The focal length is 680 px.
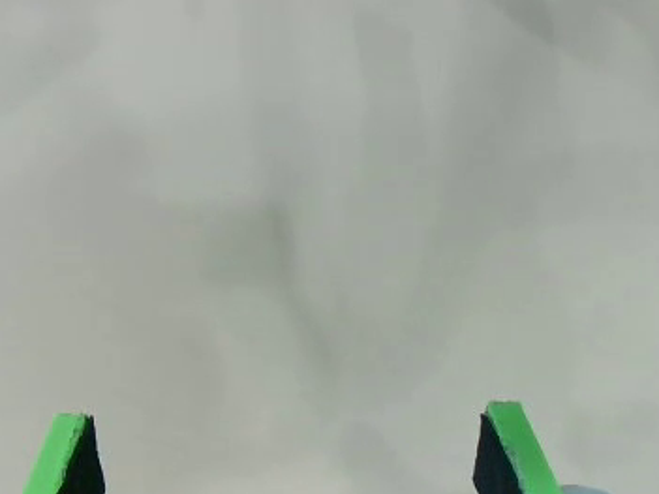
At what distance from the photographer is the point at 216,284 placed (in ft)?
0.875

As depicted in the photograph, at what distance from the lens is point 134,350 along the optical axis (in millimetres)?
263

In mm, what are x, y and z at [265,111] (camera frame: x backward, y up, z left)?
(-266, 54, 25)

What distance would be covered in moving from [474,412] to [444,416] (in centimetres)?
1.4

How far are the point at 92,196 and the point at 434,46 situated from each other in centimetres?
15.3

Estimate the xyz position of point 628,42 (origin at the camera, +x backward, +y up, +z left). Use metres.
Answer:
(-0.288, 0.094, -0.140)

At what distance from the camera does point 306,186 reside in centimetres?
27.0

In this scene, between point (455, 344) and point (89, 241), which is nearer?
point (89, 241)

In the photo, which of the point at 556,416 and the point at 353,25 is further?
the point at 556,416

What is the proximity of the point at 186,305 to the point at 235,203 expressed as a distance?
1.76 inches

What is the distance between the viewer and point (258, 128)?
26.6 cm

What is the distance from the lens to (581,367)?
0.291 m

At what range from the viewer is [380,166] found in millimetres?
274

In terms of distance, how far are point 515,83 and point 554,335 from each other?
0.362 ft

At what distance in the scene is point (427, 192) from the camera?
0.909 ft

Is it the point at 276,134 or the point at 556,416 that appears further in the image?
the point at 556,416

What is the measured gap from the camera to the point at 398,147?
27.4 cm

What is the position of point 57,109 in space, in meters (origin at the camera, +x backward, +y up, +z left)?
(-0.255, 0.055, 0.109)

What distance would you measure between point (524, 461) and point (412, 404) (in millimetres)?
166

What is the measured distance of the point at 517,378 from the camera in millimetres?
286

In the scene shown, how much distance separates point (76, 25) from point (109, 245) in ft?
0.299
